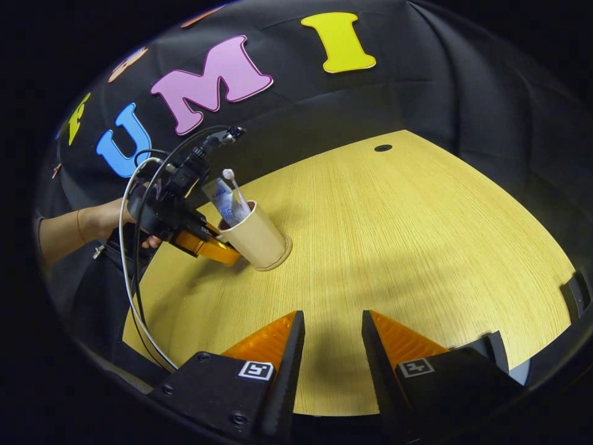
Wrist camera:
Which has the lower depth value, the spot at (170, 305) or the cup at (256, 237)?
the cup at (256, 237)
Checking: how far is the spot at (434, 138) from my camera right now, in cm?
49.5 centimeters
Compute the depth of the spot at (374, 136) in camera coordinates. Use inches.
22.5 inches
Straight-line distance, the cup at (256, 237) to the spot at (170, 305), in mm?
340 millimeters
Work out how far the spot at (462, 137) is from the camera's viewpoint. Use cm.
41.2 centimeters
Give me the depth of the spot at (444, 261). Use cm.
18.4 centimeters
